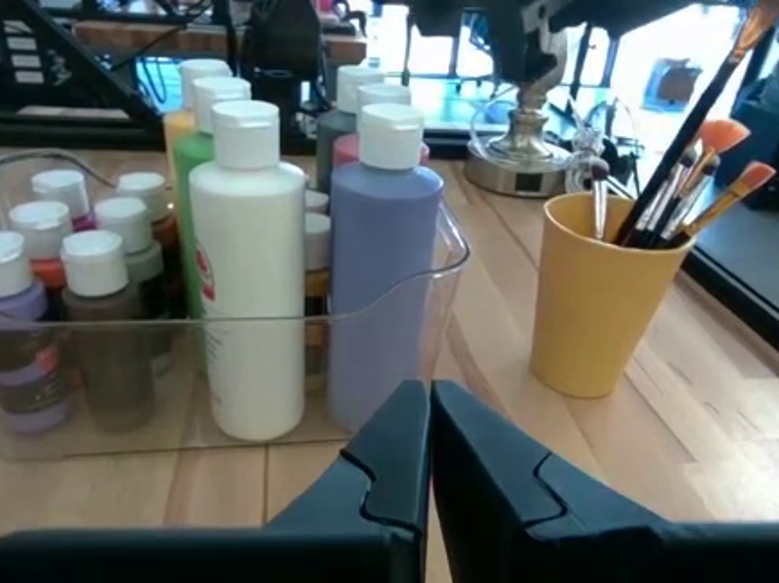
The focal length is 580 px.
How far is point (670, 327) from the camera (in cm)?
43.4
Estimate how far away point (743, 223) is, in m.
2.981
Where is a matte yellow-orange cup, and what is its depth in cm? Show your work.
Location: (605, 282)
Edges: (539, 277), (647, 326)
Apparent size = √((647 - 539)² + (326 - 277)²) = 119 px
Physical size ≈ 6.4 cm
Distance = focal length × physical size / apparent size = 580 × 6.4 / 119 = 31.2 cm
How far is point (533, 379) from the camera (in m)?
0.369
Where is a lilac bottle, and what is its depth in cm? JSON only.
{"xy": [385, 189], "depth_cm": 24.3}
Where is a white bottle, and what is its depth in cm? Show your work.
Location: (246, 187)
Edges: (200, 270), (304, 270)
Apparent size = 304 - 200 = 104 px
Physical size ≈ 4.5 cm
Distance = focal length × physical size / apparent size = 580 × 4.5 / 104 = 25.1 cm
